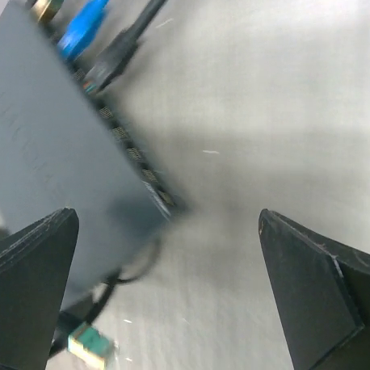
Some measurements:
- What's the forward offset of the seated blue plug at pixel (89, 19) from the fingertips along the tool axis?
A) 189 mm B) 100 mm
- B
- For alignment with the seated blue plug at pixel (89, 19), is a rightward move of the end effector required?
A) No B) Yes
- A
